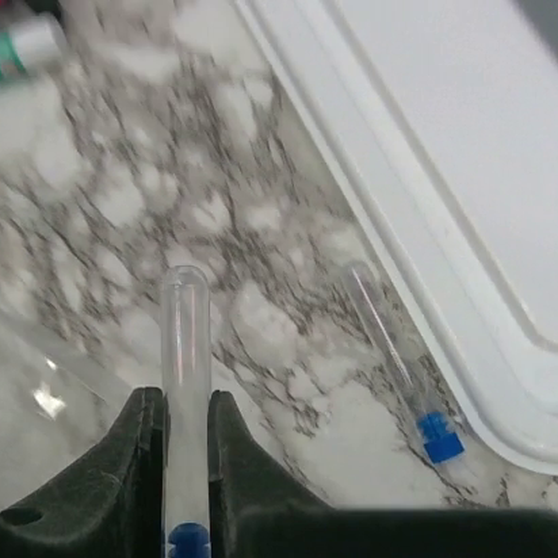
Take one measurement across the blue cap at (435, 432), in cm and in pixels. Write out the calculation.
Real size ≈ 1.7 cm
Edges: (427, 414), (448, 458)
Apparent size = √((448 − 427)² + (458 − 414)²) = 49 px
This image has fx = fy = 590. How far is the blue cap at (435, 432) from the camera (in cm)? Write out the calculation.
Distance from the camera = focal length × real size ÷ apparent size = 590 × 1.7 ÷ 49 = 20.5 cm
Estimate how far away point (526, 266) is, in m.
0.21
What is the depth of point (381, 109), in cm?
23.9
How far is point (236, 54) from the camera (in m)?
0.27
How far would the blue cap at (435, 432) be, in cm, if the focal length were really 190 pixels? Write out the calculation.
Distance from the camera = focal length × real size ÷ apparent size = 190 × 1.7 ÷ 49 = 6.6 cm
